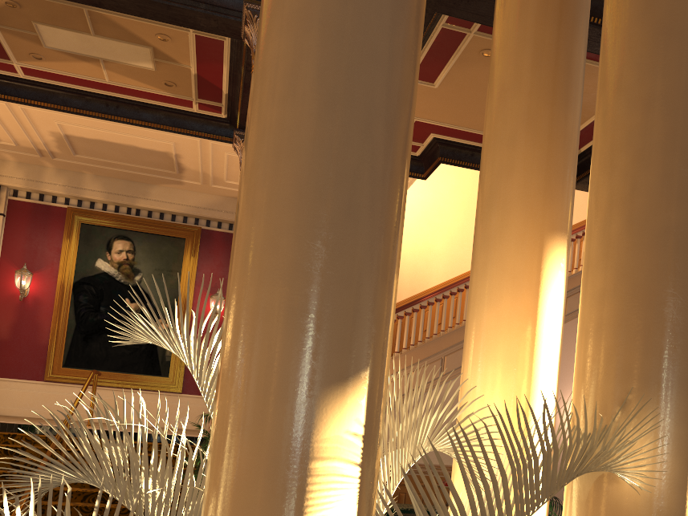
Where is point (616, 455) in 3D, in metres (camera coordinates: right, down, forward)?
(0.61, 0.43, 1.44)

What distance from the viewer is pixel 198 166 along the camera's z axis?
13.5 meters

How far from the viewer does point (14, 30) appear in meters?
9.34

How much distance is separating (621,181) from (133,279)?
1400 cm

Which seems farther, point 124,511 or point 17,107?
point 17,107

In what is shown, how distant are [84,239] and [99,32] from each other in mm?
6500

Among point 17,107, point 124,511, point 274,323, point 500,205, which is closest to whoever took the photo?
point 274,323

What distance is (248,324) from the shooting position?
53.4 inches

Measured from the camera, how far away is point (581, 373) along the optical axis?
1591 mm

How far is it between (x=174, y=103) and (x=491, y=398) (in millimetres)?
9294

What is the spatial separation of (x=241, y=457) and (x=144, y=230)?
14.2 m

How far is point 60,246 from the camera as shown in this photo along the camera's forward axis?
48.1ft

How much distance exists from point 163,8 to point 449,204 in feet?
32.4

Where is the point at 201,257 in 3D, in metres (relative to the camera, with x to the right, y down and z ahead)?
(-2.92, 0.03, 15.10)

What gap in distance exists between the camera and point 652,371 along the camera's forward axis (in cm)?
145

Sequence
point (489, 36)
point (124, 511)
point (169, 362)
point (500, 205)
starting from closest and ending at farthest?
point (500, 205) → point (489, 36) → point (124, 511) → point (169, 362)

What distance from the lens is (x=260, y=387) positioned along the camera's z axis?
4.28 ft

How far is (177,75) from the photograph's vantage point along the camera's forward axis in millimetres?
9865

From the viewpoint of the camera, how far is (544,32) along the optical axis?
2.53m

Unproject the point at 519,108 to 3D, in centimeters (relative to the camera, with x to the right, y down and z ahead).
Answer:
(60, -51, 249)

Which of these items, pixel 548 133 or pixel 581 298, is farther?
pixel 548 133

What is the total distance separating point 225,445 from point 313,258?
1.28 ft

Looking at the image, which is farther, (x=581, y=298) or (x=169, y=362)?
(x=169, y=362)
